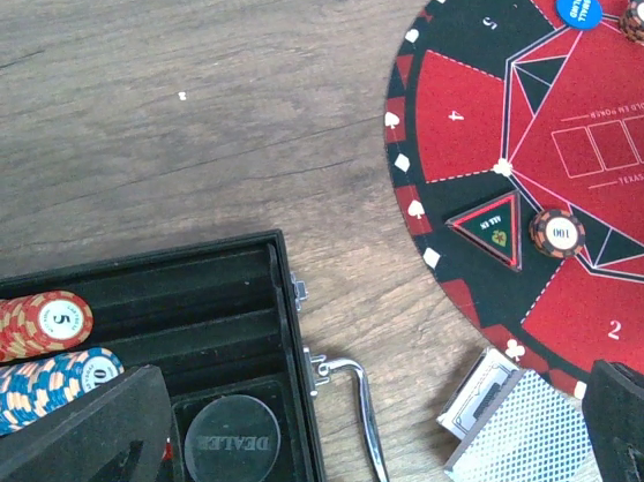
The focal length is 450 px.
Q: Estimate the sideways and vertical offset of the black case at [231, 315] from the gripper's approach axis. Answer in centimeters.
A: It's 10.3 centimeters left and 12.3 centimeters down in the gripper's frame.
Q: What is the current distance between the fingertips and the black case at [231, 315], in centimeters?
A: About 25.3 centimeters from the black case at [231, 315].
